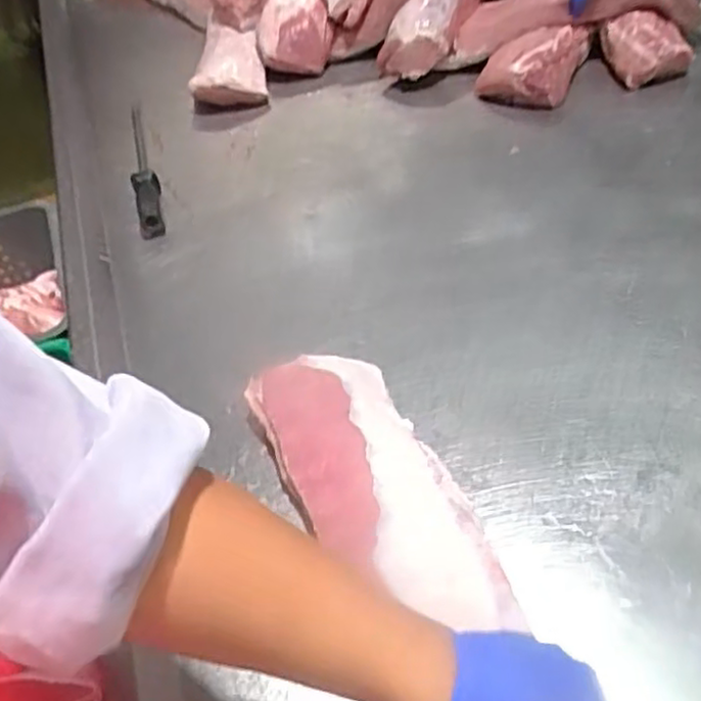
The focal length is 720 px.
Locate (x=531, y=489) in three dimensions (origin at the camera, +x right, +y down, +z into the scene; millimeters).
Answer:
(158, 121, 611)

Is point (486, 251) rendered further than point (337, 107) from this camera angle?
No

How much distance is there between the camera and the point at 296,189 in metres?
1.060

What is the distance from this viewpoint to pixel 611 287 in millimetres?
811

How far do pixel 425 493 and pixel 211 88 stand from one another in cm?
89.8

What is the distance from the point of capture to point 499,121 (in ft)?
3.764

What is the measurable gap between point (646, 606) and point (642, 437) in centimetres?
17.0

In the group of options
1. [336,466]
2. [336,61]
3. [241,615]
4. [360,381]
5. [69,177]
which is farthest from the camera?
[336,61]

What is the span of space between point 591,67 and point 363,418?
96.4 cm

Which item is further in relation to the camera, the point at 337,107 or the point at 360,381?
the point at 337,107

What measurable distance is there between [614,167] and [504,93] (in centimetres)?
27.8

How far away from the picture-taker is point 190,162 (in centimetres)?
116.3

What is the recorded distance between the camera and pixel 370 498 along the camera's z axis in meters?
0.580

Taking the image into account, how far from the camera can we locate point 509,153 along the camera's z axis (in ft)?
3.513

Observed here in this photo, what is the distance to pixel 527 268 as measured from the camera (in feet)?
2.787

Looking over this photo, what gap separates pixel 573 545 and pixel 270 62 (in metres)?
1.061

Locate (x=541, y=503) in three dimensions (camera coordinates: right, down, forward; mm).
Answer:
(163, 131, 601)

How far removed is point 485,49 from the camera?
130.7 centimetres

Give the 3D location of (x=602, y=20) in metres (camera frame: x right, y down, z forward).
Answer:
(0.450, -0.586, 1.291)

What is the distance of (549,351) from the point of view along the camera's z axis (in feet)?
2.442

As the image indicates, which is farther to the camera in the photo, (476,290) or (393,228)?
(393,228)

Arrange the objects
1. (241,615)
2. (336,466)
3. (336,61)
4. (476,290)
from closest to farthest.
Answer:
(241,615), (336,466), (476,290), (336,61)

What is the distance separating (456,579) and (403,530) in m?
0.059
